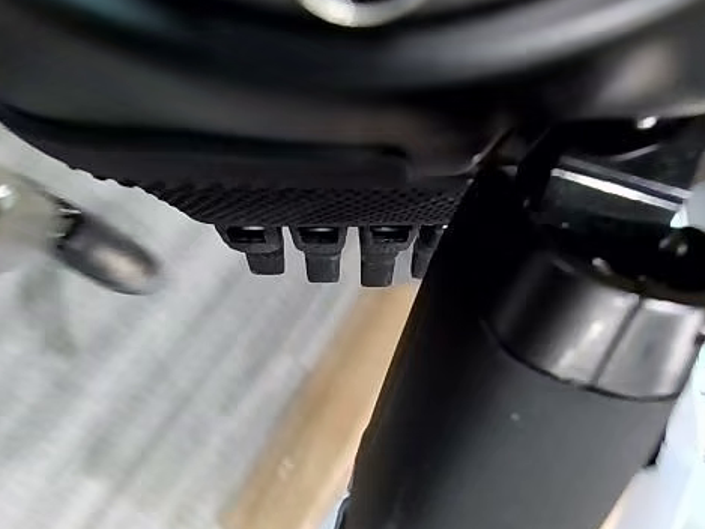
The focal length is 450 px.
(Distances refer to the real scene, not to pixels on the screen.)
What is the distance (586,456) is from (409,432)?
28mm

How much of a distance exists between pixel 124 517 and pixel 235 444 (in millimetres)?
178

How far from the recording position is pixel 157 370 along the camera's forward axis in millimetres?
629

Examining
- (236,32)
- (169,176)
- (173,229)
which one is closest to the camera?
(236,32)

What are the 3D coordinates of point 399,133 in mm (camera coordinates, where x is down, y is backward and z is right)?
(-17, -62, 6)

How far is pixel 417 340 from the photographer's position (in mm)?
79

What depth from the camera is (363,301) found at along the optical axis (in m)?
0.818

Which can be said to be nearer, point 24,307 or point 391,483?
point 391,483

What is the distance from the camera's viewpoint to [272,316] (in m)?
0.738

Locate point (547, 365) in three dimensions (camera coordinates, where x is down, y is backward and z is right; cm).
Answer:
(1.4, -6.0, 2.6)

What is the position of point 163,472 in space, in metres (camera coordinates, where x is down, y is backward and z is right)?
(0.304, -0.638, -0.276)

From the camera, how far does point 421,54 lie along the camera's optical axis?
52 millimetres

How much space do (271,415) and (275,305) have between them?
0.188 metres

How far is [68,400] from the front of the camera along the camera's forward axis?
0.566m

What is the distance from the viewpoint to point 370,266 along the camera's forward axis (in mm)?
175

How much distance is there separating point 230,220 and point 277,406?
2.333 ft

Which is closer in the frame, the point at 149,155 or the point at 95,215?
the point at 149,155

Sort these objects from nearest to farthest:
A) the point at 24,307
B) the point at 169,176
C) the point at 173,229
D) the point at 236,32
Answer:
the point at 236,32, the point at 169,176, the point at 24,307, the point at 173,229

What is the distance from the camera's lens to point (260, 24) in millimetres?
49

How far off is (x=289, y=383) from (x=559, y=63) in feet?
2.498

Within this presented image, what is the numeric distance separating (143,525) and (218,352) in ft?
0.878

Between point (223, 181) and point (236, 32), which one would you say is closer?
point (236, 32)

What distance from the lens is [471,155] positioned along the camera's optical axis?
0.064 meters
